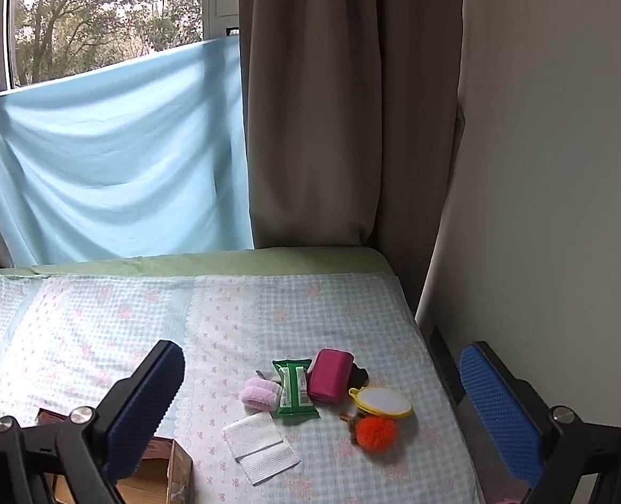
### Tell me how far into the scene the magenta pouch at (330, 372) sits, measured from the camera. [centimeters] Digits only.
58.0

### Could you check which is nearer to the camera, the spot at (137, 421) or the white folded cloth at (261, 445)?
spot at (137, 421)

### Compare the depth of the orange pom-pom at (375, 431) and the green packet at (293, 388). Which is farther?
green packet

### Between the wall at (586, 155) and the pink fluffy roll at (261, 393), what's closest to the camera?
wall

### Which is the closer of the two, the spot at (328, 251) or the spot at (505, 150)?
spot at (505, 150)

